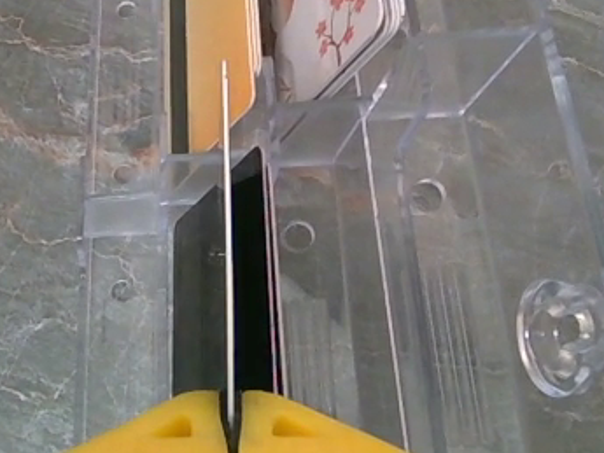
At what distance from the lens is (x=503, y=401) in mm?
194

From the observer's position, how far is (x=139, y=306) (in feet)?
0.64

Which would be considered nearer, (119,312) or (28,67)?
(119,312)

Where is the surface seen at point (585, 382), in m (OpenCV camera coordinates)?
(0.077, 0.042, 0.197)

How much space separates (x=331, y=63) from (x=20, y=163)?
4.87 inches

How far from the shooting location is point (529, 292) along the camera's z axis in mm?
204

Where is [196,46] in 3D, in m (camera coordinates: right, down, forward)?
(-0.027, -0.046, 0.171)

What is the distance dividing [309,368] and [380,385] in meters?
0.02

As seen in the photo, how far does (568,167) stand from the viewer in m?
0.22

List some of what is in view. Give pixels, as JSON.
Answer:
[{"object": "thin card", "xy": [228, 229]}, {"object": "black card", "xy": [202, 299]}]

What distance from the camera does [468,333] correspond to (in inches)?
7.86

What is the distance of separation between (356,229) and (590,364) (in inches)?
2.89

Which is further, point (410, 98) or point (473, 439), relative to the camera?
point (410, 98)

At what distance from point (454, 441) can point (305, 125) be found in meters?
0.10

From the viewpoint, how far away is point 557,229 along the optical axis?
0.21 metres

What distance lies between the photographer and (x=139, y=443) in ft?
0.25

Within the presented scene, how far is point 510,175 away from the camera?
0.708 feet

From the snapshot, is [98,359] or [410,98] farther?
[410,98]
